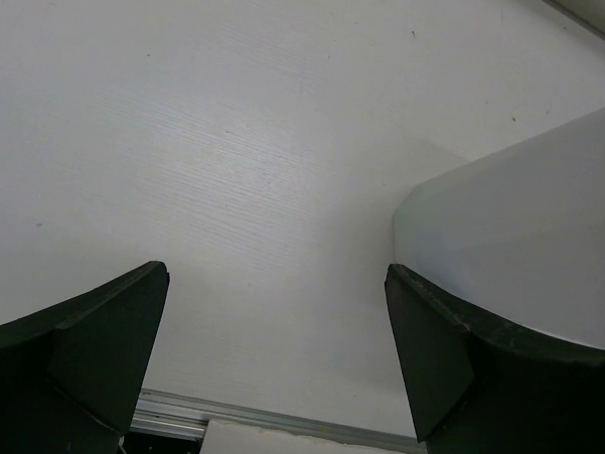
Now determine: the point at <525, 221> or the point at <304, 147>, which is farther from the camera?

I think the point at <304, 147>.

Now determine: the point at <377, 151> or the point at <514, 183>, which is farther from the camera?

I think the point at <377, 151>.

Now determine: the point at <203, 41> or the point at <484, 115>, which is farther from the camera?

I think the point at <484, 115>.

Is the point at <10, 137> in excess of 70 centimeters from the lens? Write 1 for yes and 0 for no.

0

